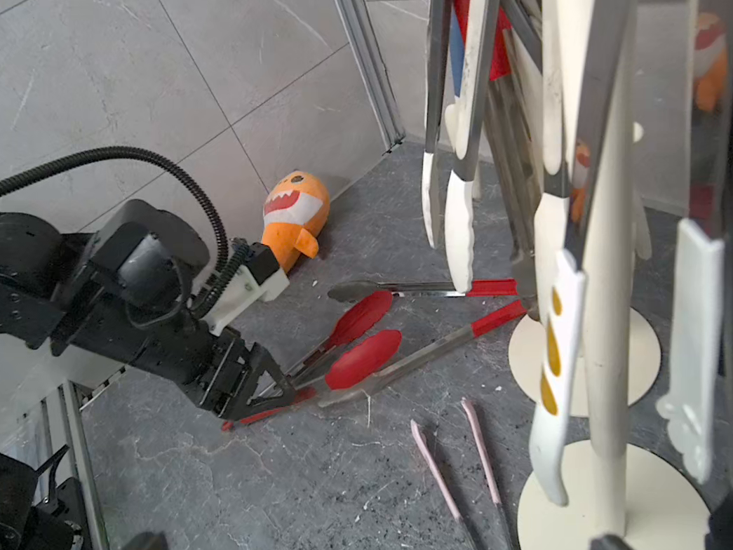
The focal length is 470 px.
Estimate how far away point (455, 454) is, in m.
0.45
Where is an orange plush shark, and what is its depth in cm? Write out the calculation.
Position in the image: (297, 200)
Opposite edges: (264, 213), (320, 229)
Size in pixels = sqrt((320 - 264)^2 + (229 - 213)^2) = 58 px
Real size: about 9.1 cm
Distance from the camera = focal length * real size / size in pixels = 470 * 9.1 / 58 = 73.7 cm
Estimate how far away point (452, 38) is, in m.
0.27
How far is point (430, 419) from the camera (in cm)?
48.7
